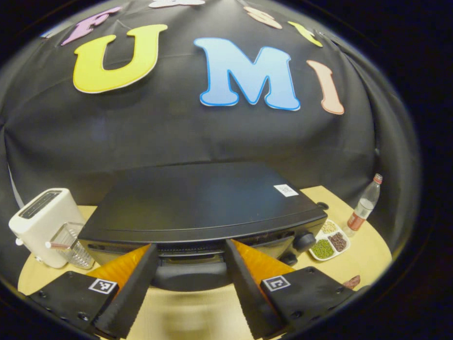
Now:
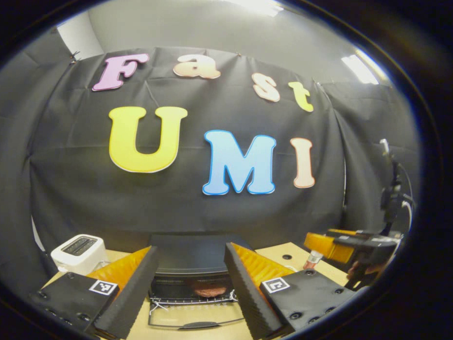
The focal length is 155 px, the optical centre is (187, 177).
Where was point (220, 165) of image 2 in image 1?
[221, 71]
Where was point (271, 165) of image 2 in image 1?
[290, 78]
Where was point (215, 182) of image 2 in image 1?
[217, 90]
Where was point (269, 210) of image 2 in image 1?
[296, 134]
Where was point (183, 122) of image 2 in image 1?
[163, 32]
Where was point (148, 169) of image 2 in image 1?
[120, 83]
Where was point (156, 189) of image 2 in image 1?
[133, 108]
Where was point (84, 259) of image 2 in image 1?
[36, 221]
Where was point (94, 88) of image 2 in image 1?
[62, 43]
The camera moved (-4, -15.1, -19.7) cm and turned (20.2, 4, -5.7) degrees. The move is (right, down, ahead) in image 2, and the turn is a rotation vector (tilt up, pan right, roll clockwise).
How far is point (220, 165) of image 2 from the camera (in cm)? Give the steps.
In image 1: (221, 71)
Lens distortion: too large to triangulate
Depth ≈ 65.4 cm
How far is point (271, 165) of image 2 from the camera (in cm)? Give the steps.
In image 1: (290, 78)
Lens distortion: too large to triangulate
Depth ≈ 67.2 cm
